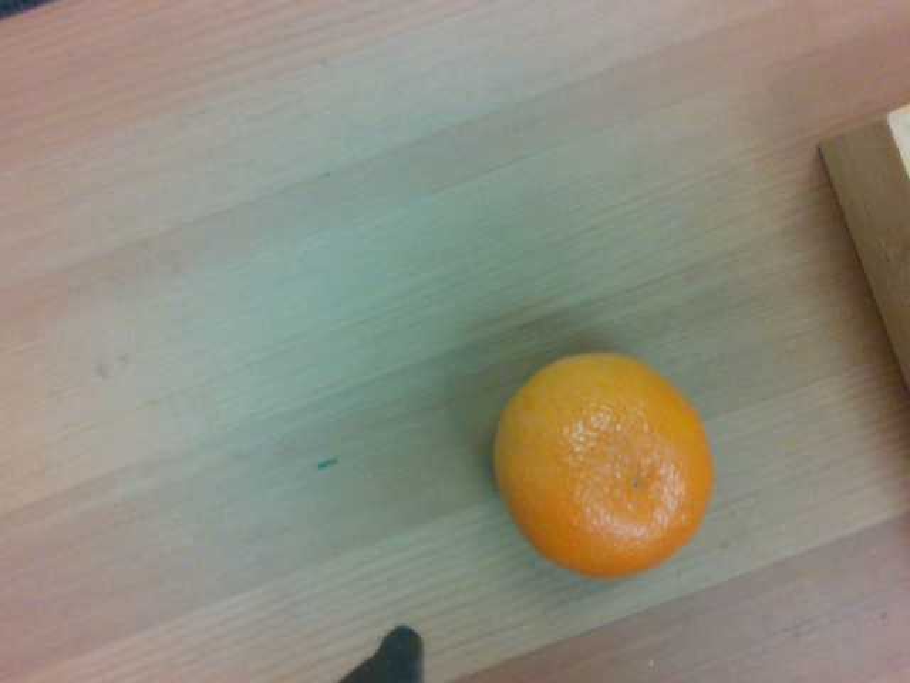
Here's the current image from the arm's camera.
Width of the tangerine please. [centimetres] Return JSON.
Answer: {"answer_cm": 4.8}
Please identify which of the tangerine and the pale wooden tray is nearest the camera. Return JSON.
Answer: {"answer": "tangerine"}
